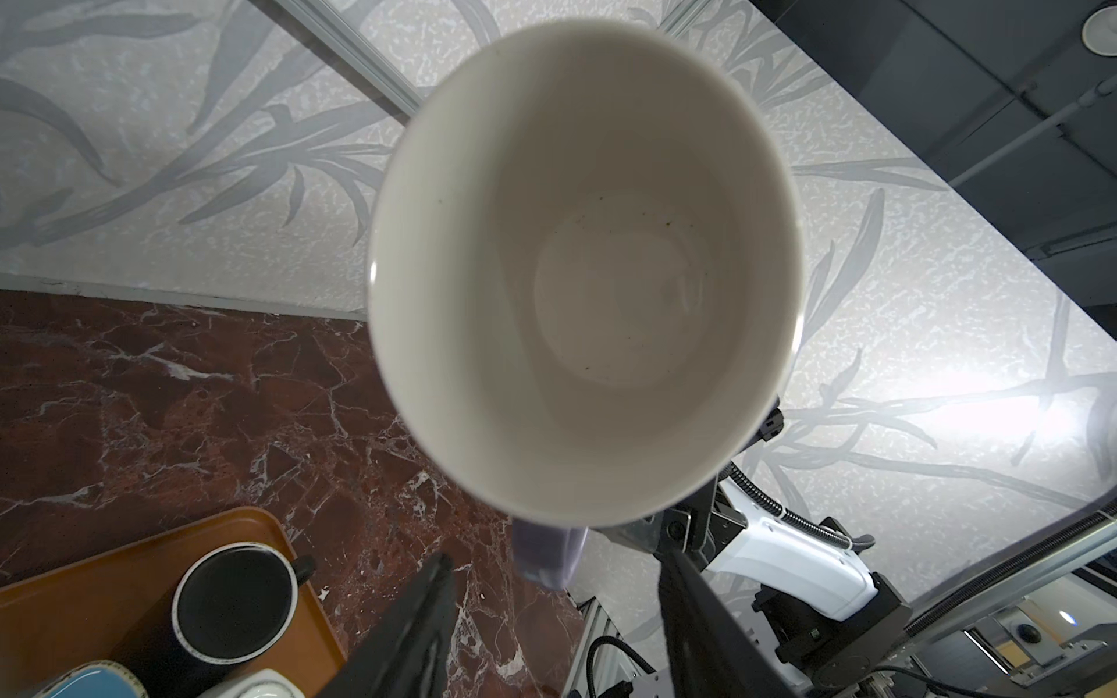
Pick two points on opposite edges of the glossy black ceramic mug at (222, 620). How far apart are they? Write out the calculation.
Physical size: about 7.4 cm
Endpoints: (180, 580), (259, 654)
Size in the image = sqrt((259 - 180)^2 + (654 - 580)^2) = 108 px
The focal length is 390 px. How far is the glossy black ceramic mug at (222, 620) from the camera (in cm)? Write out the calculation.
Depth = focal length * physical size / size in the image = 390 * 7.4 / 108 = 26.7 cm
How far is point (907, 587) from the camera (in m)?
0.665
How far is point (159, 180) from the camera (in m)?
0.434
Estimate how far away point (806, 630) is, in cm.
39.1
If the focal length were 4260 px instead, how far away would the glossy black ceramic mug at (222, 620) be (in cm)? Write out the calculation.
Depth = focal length * physical size / size in the image = 4260 * 7.4 / 108 = 291.9 cm
